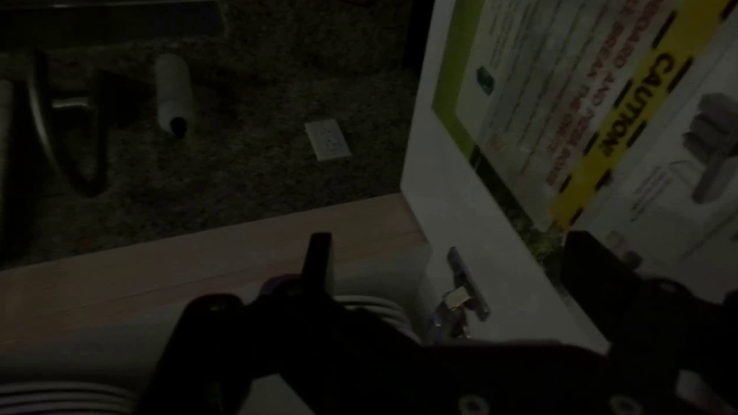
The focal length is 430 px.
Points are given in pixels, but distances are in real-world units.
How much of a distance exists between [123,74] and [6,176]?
0.285m

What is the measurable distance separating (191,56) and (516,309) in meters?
0.829

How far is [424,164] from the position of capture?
378 millimetres

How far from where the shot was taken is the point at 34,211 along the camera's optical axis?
2.292 feet

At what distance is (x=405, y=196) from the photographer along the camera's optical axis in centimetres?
43.7

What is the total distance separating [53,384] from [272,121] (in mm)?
646

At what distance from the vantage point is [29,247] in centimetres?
65.9

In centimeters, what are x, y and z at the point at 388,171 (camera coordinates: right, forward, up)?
(3.8, 84.4, 7.1)

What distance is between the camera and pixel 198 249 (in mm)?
377

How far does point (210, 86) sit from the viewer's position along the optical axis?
3.052 ft

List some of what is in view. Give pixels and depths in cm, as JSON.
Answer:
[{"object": "metal hinge", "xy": [461, 295], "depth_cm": 36.3}]

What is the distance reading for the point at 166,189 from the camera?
0.757m

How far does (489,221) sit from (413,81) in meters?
0.807

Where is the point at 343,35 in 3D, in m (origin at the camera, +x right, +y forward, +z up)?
(-0.055, 0.939, 0.380)

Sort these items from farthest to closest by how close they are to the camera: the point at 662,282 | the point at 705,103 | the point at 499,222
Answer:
1. the point at 499,222
2. the point at 705,103
3. the point at 662,282

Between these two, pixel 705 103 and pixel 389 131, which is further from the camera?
pixel 389 131

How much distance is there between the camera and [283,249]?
0.389 metres

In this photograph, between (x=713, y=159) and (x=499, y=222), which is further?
(x=499, y=222)
